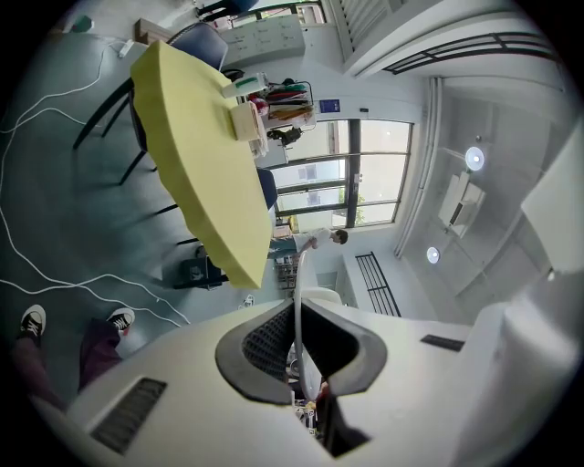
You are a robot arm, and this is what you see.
the table @ (196, 156) / point (332, 202) distance (m): 4.35
the table @ (196, 156) depth estimate (m): 0.37
point (348, 202) distance from lens (m): 4.28
viewer distance to point (396, 281) (m): 4.26
distance from camera to point (237, 146) (m): 0.68
point (332, 202) camera distance (m): 4.35
